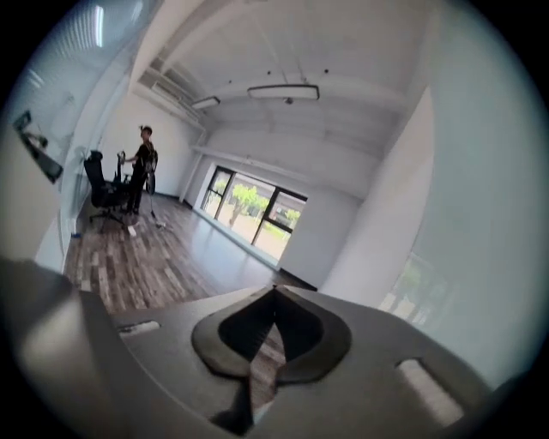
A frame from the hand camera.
Is the point at (298, 273) more in the foreground than the point at (227, 170)? -> yes
Range to the point at (226, 228)? -> It's 3.8 m away.
How far does the point at (335, 183) lie from the point of view of this shot? -> 2.4 m, roughly.
How much distance separates the camera from the point at (277, 100)? -> It's roughly 2.3 m from the lens.
